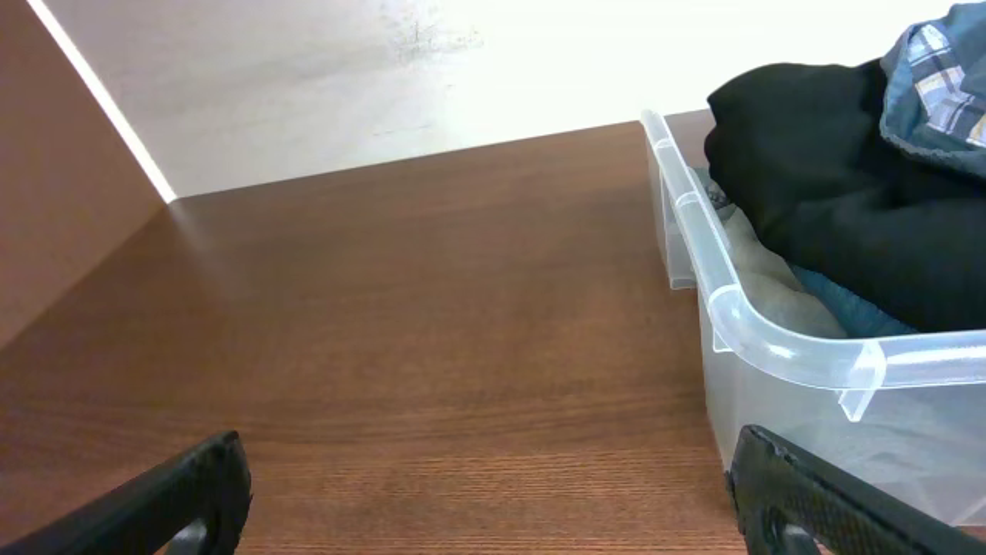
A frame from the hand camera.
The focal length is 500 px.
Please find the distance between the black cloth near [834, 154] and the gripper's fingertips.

25 cm

